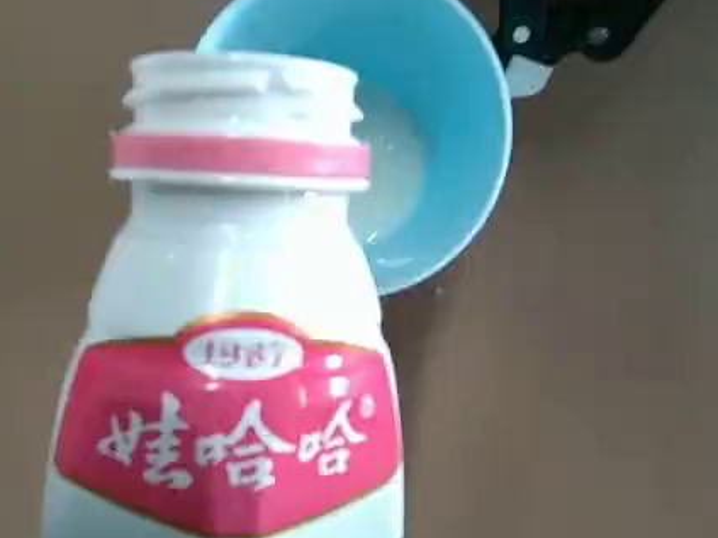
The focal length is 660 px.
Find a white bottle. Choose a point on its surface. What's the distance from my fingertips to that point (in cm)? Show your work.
Where the fingertips would meet: pixel (263, 521), depth: about 15.6 cm
White bottle: pixel (221, 515), depth: about 8.5 cm
Ahead = object depth - fingertip depth = 8.5 - 15.6 = -7.1 cm
Right of the fingertips: about -0.2 cm
Down from the fingertips: about -2.4 cm
Straight-line distance = sqrt(ahead^2 + right^2 + down^2) = sqrt((-7.1)^2 + (-0.2)^2 + (-2.4)^2) = 7.5 cm
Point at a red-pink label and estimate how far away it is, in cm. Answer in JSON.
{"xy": [236, 426], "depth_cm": 8.5}
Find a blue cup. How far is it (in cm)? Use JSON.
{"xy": [365, 14], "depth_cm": 16.3}
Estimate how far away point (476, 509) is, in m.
0.243
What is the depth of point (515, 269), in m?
0.234
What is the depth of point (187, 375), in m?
0.086
